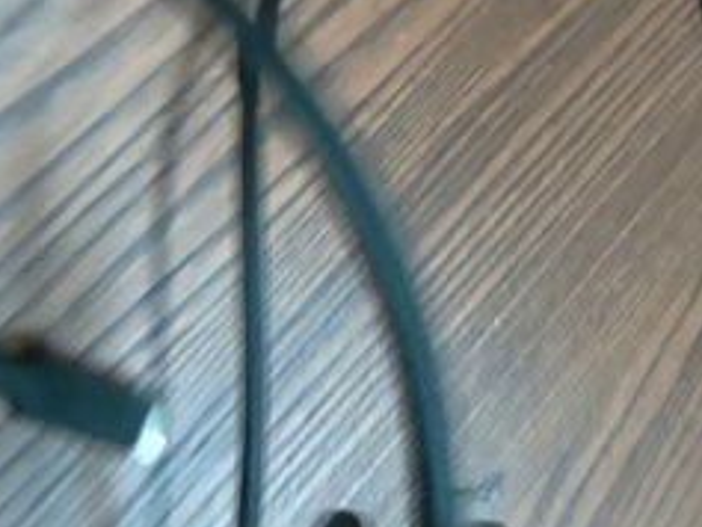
The z-distance from the camera to the spot at pixel (x=114, y=51) is 17 cm.
Along the camera's viewing axis, the spot at pixel (x=602, y=34) is 23 cm out.
The distance between the camera and the spot at pixel (x=469, y=418) comes out to 23 cm.
Of the spot at pixel (x=336, y=294) and the spot at pixel (x=57, y=321), the camera is closer to the spot at pixel (x=57, y=321).
The photo places the spot at pixel (x=312, y=484) at a depth of 21 cm.
Looking through the camera, the spot at pixel (x=436, y=170) is about 21 cm away.
